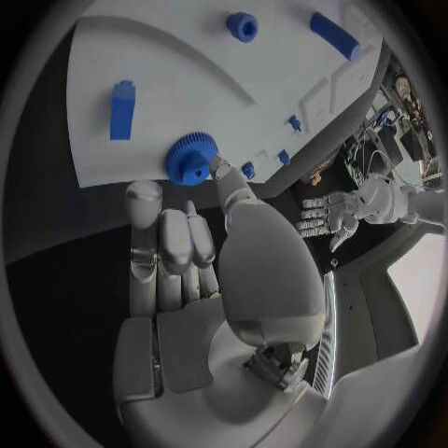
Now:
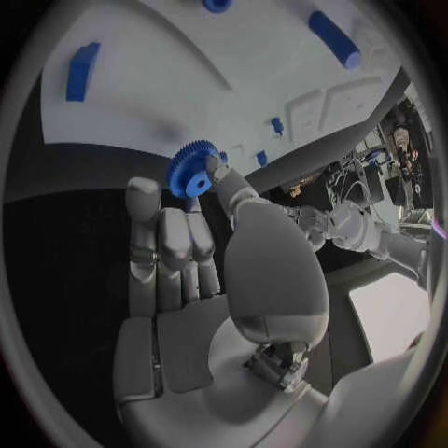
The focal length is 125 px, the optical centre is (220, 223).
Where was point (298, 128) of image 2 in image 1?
[312, 119]
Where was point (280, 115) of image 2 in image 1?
[296, 112]
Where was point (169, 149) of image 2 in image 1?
hidden
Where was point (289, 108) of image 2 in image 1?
[303, 104]
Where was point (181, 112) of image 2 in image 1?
[212, 134]
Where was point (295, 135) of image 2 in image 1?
[311, 126]
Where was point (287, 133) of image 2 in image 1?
[304, 127]
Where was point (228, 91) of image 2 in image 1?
[251, 105]
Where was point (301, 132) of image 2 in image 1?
[315, 121]
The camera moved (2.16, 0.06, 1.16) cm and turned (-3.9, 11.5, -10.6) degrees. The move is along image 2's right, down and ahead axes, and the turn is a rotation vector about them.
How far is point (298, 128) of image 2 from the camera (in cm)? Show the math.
Match in image 1: (312, 119)
Lens distortion: too large to triangulate
Depth by eye: about 16.6 cm
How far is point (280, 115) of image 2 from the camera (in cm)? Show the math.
Match in image 1: (296, 112)
Lens distortion: too large to triangulate
Depth by eye: about 14.0 cm
